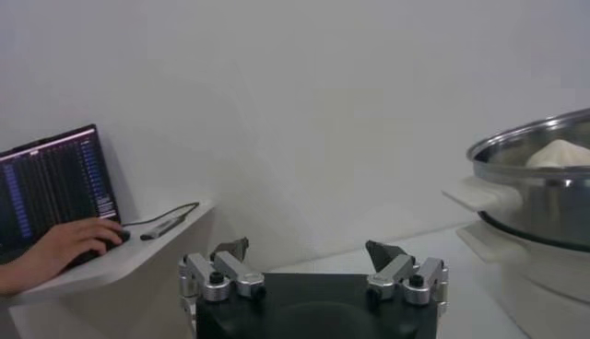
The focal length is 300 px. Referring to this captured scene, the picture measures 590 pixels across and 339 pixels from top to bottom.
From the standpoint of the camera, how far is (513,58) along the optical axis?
1.975 ft

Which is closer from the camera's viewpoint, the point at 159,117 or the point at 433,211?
the point at 433,211

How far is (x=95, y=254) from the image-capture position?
514 millimetres

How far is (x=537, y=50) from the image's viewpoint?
0.594 metres

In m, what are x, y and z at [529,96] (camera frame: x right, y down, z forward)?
(0.474, -0.151, 0.610)

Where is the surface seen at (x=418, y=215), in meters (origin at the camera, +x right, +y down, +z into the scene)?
(0.274, 0.099, 0.678)

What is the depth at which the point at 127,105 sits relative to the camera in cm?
72.5

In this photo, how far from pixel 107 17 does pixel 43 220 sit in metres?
0.523

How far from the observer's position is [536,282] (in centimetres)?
31.0

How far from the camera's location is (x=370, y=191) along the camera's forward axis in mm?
684

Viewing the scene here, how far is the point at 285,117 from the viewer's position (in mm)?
681

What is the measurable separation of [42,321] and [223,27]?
0.919 m

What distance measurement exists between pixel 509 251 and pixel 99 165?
828 mm

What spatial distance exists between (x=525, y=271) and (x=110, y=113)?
33.40 inches

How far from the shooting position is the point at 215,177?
2.387 ft

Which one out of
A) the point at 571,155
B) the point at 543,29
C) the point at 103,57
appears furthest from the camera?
the point at 103,57

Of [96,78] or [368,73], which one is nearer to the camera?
[368,73]

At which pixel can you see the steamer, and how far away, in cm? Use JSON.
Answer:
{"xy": [535, 203], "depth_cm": 27.5}
